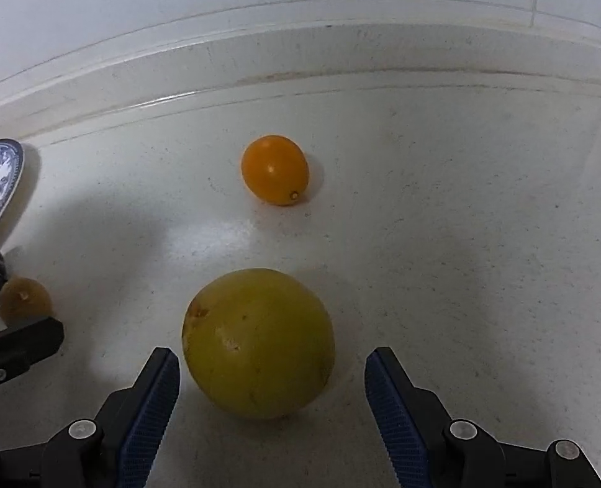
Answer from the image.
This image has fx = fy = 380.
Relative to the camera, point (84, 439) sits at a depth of 6.5 centimetres.
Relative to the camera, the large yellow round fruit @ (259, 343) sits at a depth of 9.8 centimetres.
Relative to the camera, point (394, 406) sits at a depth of 8.9 centimetres.
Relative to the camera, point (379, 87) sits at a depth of 27.5 centimetres.
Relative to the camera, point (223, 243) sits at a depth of 18.1 centimetres.
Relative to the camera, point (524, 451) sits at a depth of 6.9 centimetres.
